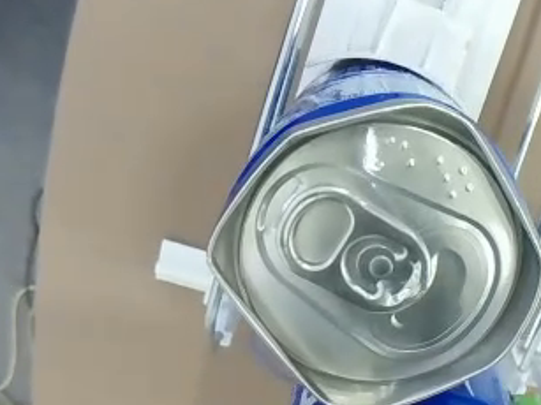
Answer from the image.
How much depth separates point [303, 41] from point [53, 307]? Answer in millimetres. Leave out the unit. Answer: 49
What distance is point [16, 27] from the camera at? Answer in millimetres. Leave out the unit. Answer: 1197
So which is further, point [11, 391] or point [66, 39]? Answer: point [11, 391]
What's the distance from my viewpoint to point [157, 76]? Answer in millimetres. Leave out the unit. Answer: 239
What's the z-distance of point [27, 169] from the camera? Answer in millimetres. Leave out the unit. Answer: 1270
Measure the straight-line distance from point [66, 39] to point [27, 169]. Answer in millimetres. Leave out the unit. Answer: 277
Distance from point [303, 41] to point [53, 307]? Answer in millimetres. Leave out the unit. Answer: 157
